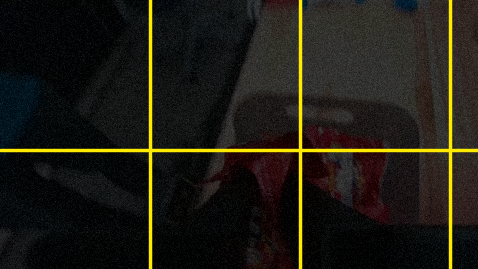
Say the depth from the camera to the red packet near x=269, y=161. Somewhere near 3.7 inches.
